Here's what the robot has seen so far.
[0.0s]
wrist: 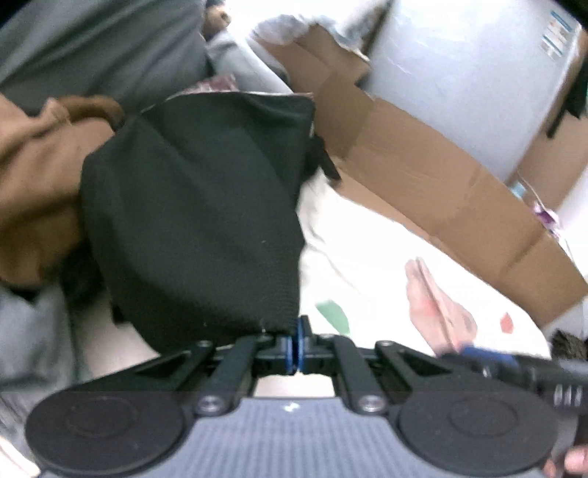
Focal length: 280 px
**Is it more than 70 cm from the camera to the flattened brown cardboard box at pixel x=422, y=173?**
no

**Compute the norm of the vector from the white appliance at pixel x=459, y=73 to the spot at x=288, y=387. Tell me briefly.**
Around 65 cm, point to point.

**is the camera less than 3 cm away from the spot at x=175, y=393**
no

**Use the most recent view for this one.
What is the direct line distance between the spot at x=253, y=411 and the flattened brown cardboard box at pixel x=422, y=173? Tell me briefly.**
Close to 60 cm.

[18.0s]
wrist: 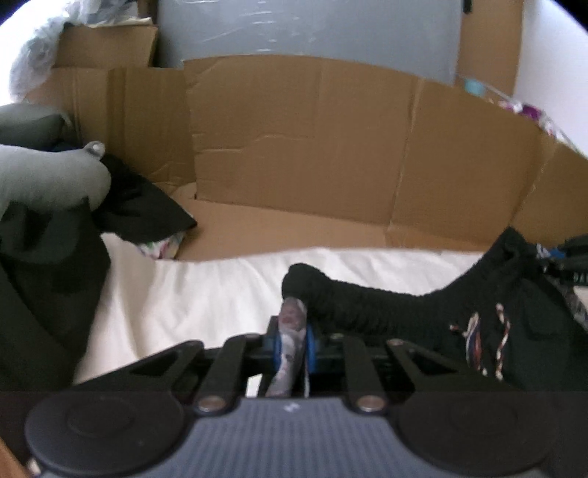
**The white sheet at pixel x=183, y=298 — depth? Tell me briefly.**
That's 21 cm.

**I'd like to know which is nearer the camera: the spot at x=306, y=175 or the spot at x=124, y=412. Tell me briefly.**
That's the spot at x=124, y=412.

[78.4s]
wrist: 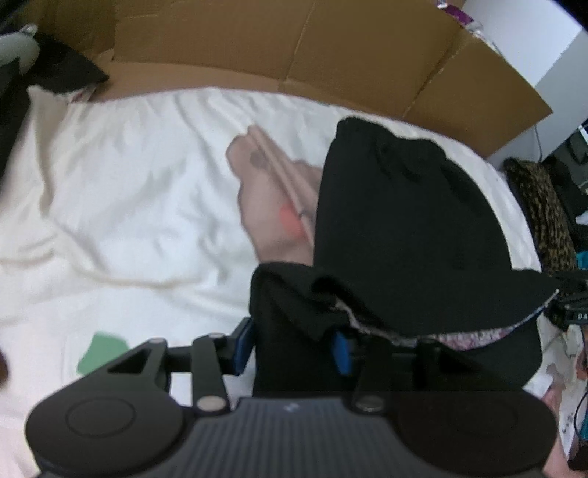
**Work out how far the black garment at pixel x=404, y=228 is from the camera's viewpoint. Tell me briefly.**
The depth is 22 cm.

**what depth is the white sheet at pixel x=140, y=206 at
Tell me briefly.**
Somewhere near 18 cm.

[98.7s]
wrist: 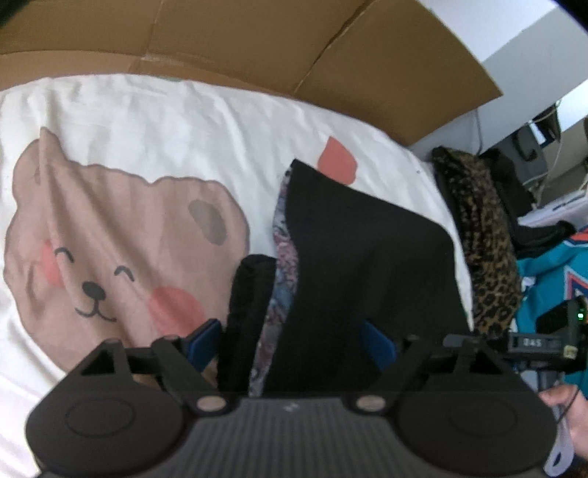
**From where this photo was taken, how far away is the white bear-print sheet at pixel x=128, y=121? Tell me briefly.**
Somewhere near 17 cm.

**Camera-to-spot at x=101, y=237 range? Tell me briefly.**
The camera is 13 cm from the spot at x=101, y=237.

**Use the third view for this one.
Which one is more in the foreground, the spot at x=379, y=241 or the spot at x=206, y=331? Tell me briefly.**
The spot at x=206, y=331 sits closer.

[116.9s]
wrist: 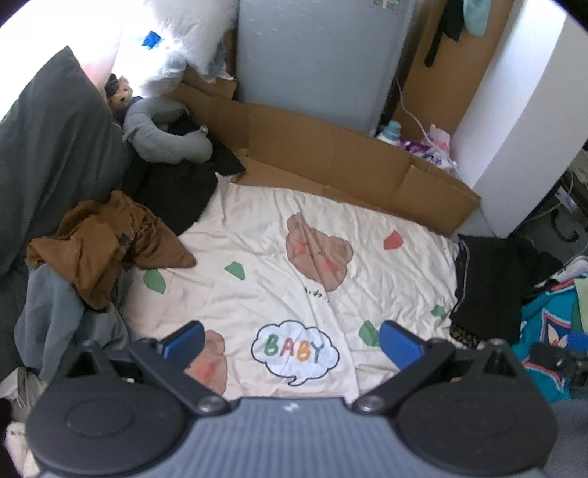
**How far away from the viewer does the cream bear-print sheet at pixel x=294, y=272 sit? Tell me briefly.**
64 cm from the camera.

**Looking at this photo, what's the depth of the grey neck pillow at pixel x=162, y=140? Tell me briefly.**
57 cm from the camera.

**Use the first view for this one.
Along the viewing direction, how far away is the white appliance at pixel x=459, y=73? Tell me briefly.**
Maybe 40 cm.

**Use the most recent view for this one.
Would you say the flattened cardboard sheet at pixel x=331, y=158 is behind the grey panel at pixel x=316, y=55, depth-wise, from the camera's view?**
yes

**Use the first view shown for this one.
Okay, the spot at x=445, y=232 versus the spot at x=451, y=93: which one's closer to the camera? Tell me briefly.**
The nearer one is the spot at x=451, y=93.

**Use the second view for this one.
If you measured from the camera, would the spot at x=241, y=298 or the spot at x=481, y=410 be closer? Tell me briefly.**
The spot at x=481, y=410 is closer.

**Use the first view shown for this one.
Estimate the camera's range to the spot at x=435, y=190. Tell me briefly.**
The camera is 54 cm from the spot at x=435, y=190.

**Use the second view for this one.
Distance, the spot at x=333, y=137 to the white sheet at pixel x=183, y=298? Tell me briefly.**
roughly 24 cm

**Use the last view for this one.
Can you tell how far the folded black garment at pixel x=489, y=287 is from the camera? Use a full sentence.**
The folded black garment at pixel x=489, y=287 sits about 61 cm away.

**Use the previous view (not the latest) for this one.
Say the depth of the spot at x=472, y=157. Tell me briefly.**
Somewhere near 42 cm.

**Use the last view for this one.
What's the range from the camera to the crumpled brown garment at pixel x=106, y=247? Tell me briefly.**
It's about 42 cm away.

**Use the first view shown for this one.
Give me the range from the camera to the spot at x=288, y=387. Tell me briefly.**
It's about 25 cm away.

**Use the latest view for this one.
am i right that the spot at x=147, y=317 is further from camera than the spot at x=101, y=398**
yes

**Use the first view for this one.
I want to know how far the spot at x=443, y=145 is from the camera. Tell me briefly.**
About 49 cm.

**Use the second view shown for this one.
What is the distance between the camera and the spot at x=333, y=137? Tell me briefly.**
I'd say 29 cm.

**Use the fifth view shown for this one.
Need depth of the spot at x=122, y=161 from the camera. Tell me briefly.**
Maybe 55 cm.

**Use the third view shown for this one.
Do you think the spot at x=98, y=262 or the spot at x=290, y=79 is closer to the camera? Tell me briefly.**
Should be the spot at x=98, y=262.

